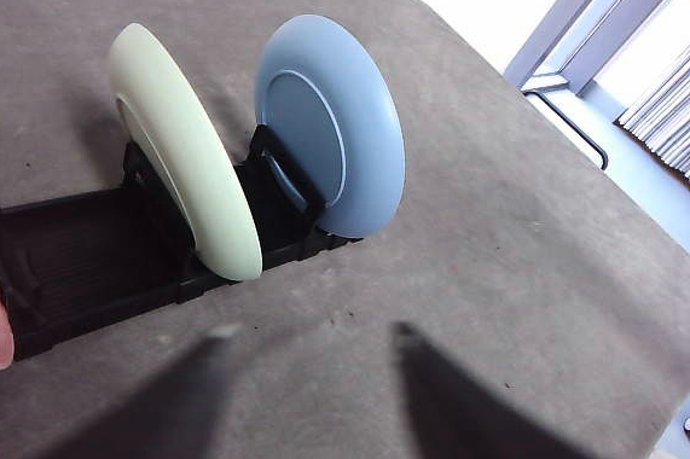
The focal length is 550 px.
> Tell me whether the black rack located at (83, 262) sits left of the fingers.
Yes.
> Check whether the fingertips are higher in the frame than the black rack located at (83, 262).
No.
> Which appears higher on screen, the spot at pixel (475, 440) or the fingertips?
The fingertips.
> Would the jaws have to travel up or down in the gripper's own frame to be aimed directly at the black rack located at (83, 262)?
Down.
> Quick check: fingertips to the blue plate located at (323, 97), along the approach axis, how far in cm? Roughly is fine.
31 cm.
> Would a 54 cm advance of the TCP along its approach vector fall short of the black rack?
No.
